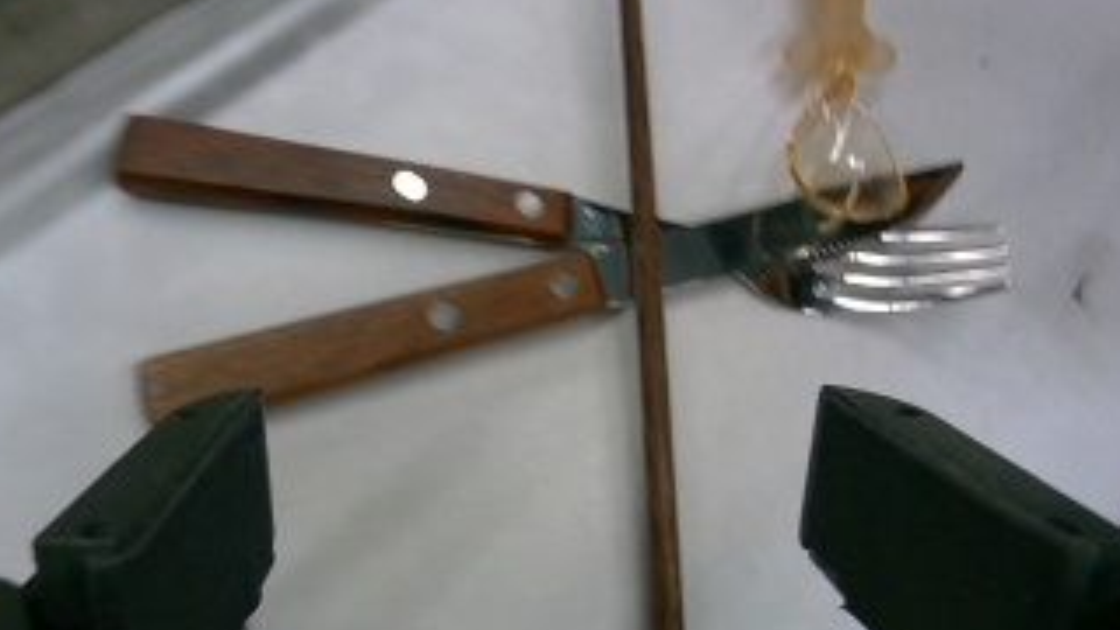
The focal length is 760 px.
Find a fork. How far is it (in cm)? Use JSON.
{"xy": [897, 271], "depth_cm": 19.3}
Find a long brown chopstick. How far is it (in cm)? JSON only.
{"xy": [666, 600], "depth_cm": 16.2}
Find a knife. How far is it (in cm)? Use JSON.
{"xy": [187, 162], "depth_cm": 15.8}
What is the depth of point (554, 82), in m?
0.19
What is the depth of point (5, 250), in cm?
15.7
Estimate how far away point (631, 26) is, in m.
0.19
